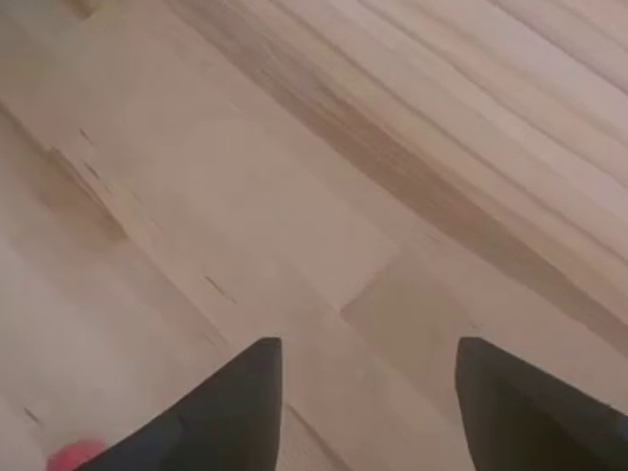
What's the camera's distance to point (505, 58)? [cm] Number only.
33.6

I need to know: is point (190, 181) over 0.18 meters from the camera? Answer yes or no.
yes

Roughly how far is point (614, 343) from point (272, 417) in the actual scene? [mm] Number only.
229

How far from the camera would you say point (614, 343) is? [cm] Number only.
26.4

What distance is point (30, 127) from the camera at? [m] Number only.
0.322

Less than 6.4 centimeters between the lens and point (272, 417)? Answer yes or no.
no

